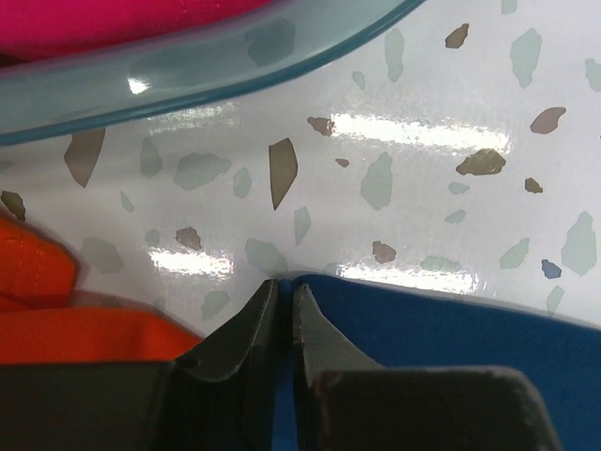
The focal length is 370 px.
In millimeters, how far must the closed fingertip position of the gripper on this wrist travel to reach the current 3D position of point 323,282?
16

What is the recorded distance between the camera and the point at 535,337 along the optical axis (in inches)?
6.42

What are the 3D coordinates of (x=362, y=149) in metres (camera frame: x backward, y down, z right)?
(-0.140, -0.030, 0.022)

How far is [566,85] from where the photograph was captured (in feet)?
0.45

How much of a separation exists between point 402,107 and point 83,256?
0.453 ft

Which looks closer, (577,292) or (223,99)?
(223,99)

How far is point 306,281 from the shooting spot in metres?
0.15

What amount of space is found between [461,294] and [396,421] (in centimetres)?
13.8

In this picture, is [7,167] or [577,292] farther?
[577,292]

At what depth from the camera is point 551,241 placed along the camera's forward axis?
15.1 cm

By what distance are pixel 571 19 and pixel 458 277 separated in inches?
4.11

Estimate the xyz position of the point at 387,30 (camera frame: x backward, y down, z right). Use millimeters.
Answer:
(-131, -71, 29)

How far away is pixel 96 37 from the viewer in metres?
0.13

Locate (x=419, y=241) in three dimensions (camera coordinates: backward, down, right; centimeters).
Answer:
(-14.9, 0.5, 4.6)

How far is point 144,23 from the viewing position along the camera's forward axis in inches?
5.01

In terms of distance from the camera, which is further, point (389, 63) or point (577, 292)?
point (577, 292)

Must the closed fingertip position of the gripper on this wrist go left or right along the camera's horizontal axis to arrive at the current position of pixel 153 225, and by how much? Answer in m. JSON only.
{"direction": "left", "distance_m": 0.052}

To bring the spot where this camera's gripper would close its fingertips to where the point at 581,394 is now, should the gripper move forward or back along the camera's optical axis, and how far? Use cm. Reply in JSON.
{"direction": "forward", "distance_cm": 2.7}

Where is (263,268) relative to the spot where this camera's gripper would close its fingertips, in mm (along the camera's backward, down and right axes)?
(-1, -8, -9)

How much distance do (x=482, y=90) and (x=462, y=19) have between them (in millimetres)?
26

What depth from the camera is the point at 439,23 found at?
0.429 ft

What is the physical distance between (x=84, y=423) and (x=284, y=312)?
7.9 cm

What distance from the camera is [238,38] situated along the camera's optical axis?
0.13 meters

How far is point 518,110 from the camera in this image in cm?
13.9

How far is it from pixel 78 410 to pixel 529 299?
0.564 feet
